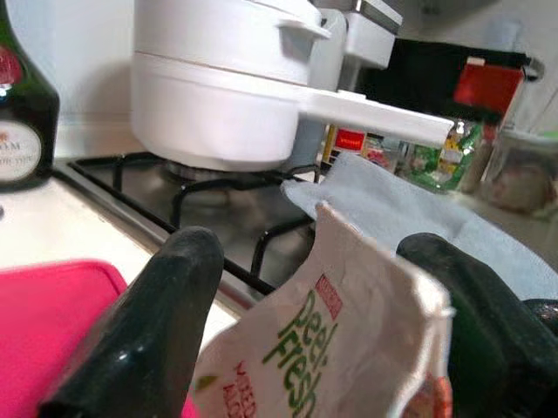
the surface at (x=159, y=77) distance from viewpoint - 32.1 centimetres
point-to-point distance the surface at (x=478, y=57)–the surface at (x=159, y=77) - 73.8 centimetres
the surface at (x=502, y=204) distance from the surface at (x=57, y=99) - 67.5 centimetres
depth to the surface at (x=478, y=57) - 77.4 centimetres
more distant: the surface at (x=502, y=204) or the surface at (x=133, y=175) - the surface at (x=502, y=204)
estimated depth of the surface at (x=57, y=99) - 33.4 centimetres
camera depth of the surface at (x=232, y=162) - 34.6 centimetres
